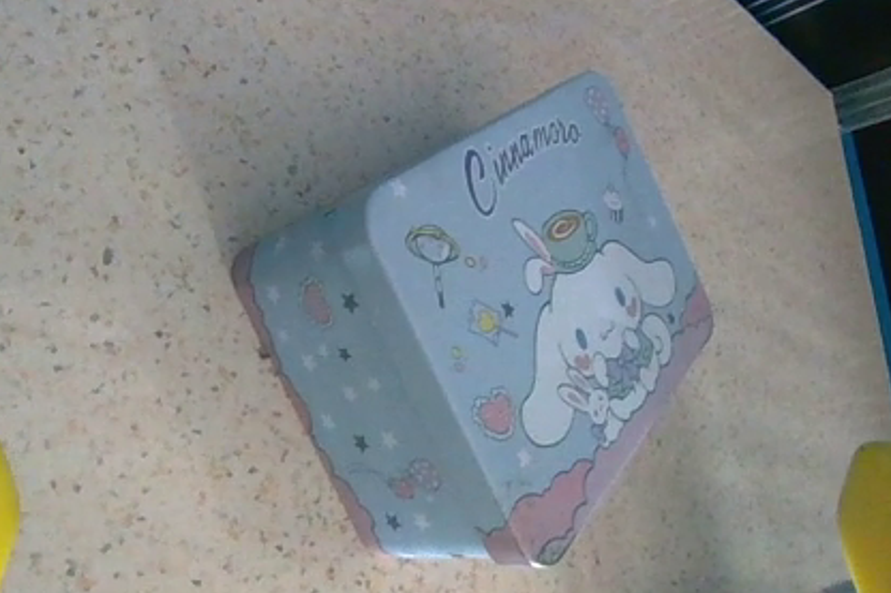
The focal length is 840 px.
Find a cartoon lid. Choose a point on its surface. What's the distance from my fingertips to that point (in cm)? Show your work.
Where the fingertips would meet: pixel (424, 482), depth ≈ 9.3 cm
Cartoon lid: pixel (530, 251), depth ≈ 29.0 cm
Ahead = object depth − fingertip depth = 29.0 − 9.3 = 19.7 cm
Right of the fingertips ≈ 3.9 cm
Down from the fingertips ≈ -0.8 cm
Distance = √(ahead² + right² + down²) = √(19.7² + 3.9² + (-0.8)²) = 20.1 cm
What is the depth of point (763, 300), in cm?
59.4
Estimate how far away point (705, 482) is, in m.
0.466
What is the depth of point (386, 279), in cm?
24.2
